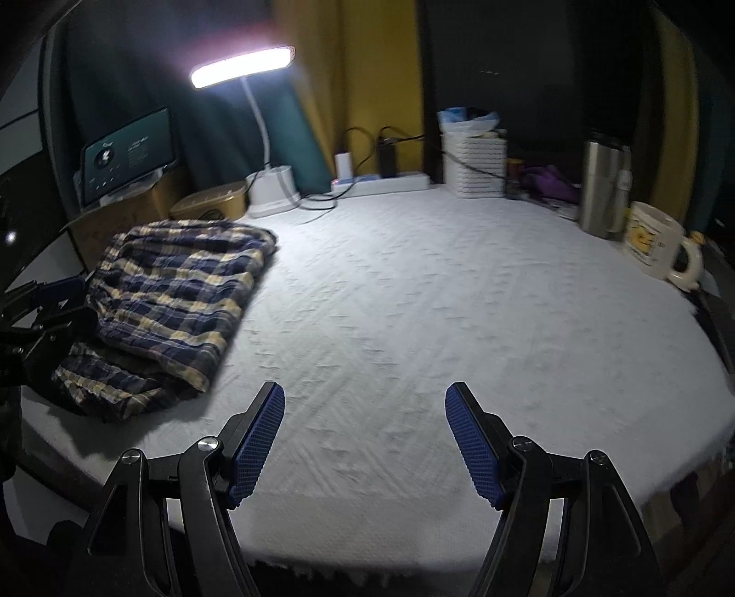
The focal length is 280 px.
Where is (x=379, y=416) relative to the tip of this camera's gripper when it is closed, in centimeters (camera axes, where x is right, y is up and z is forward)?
(0.8, -2.9, 4.8)

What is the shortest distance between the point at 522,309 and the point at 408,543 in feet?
0.711

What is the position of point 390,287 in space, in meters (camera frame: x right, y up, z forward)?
(0.024, 0.028, 0.278)

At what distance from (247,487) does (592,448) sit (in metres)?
0.202

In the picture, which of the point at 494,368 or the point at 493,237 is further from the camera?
the point at 493,237

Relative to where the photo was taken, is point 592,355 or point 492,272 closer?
point 592,355

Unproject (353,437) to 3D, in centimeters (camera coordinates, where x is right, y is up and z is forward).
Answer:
(-0.7, -7.6, 16.8)

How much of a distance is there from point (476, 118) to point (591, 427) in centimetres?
46.8

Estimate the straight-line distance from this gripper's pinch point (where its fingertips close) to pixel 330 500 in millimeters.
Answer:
72

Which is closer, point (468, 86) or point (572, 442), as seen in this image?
point (572, 442)

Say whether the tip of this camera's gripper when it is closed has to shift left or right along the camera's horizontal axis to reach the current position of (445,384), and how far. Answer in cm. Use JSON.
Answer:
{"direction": "right", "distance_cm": 5.5}

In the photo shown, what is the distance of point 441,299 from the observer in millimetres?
258

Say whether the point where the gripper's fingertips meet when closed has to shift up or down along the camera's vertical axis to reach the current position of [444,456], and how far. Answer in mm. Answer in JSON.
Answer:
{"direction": "down", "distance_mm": 48}

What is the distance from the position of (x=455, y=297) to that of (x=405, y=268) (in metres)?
0.070

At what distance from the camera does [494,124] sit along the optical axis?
0.354 m

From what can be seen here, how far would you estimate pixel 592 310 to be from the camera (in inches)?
8.77

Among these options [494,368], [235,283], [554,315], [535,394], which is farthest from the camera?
[235,283]

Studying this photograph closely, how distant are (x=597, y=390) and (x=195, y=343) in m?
0.336

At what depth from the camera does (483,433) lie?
79mm

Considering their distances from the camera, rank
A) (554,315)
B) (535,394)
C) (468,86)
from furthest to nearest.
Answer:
(468,86) → (554,315) → (535,394)

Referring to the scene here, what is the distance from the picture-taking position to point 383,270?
0.989 ft

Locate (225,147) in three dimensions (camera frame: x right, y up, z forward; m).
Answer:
(-0.288, 0.348, 0.457)

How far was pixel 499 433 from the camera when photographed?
78 millimetres

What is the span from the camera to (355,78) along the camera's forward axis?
38.7cm

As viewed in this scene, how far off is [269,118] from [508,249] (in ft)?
1.471

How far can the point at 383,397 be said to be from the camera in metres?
0.188

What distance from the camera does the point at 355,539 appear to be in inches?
4.66
